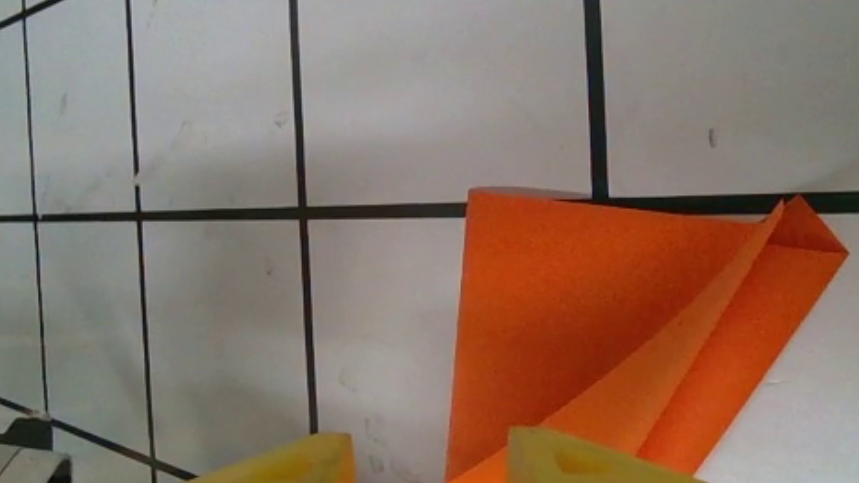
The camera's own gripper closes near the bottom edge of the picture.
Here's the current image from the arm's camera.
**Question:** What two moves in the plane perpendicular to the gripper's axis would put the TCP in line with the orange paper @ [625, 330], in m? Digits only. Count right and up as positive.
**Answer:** [0.045, -0.024]

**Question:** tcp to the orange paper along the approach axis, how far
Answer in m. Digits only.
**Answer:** 0.061

